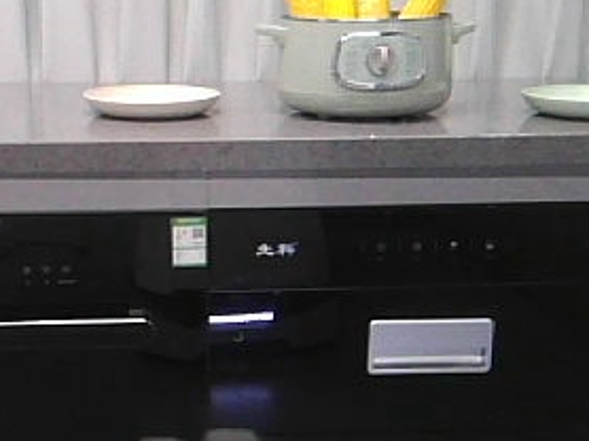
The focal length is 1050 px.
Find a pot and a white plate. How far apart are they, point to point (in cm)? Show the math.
Pot: pixel (359, 68), depth ≈ 134.5 cm
White plate: pixel (115, 100), depth ≈ 140.8 cm
Gap across the image ≈ 31.8 cm
Depth gap = 140.8 - 134.5 = 6.3 cm
Straight-line distance = √(gap across the image² + depth gap²) = √(31.8² + 6.3²) = 32.4 cm
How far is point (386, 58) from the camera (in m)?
1.34
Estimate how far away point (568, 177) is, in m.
1.31
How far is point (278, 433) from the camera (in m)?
1.39
